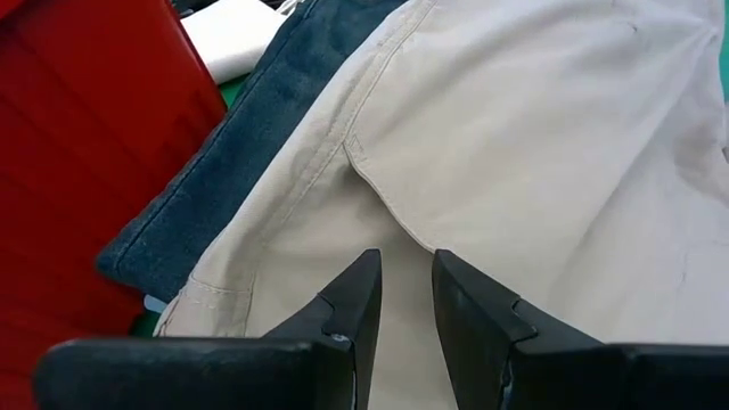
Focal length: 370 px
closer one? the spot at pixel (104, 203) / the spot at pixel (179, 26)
the spot at pixel (104, 203)
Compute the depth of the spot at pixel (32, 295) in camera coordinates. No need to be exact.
21 cm
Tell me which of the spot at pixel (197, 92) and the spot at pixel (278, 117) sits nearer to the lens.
the spot at pixel (278, 117)
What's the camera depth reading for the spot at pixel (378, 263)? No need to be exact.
10 cm
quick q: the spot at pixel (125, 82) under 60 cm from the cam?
yes
